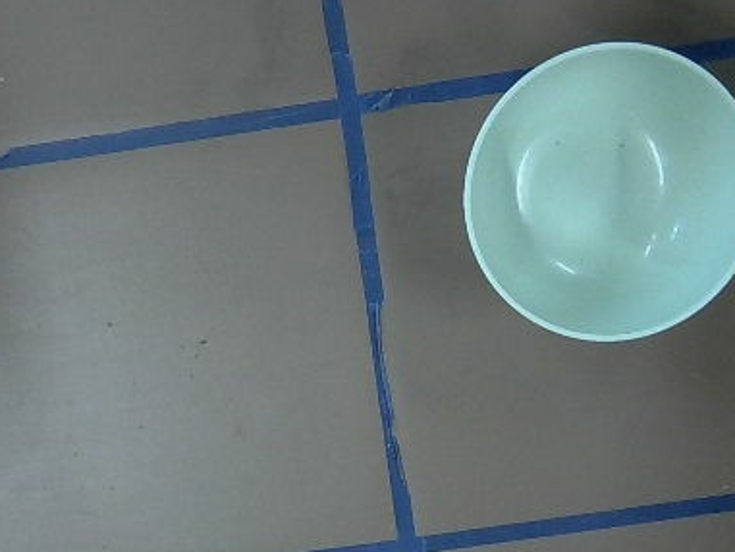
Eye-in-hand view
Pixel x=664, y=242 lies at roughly 45.5 centimetres from the camera.
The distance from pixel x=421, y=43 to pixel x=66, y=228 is 20.6 centimetres.
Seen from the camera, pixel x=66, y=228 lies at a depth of 46.6 centimetres.
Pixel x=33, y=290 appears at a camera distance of 47.0 centimetres.
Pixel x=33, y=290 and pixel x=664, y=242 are 32.7 centimetres apart.
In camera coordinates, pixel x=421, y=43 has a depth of 45.4 centimetres.
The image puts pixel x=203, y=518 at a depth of 49.0 centimetres.
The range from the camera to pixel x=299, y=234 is 46.8 centimetres.
